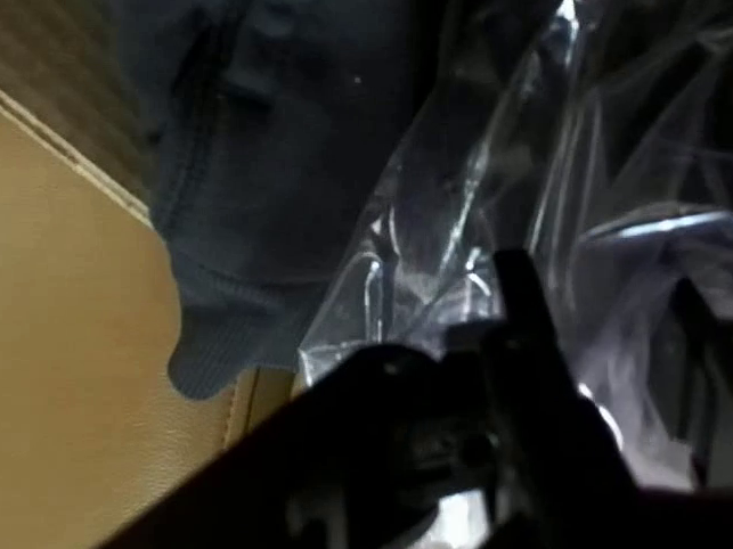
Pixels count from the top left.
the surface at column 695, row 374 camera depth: 129 millimetres
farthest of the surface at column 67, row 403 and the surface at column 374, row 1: The surface at column 67, row 403
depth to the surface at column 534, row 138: 197 millimetres
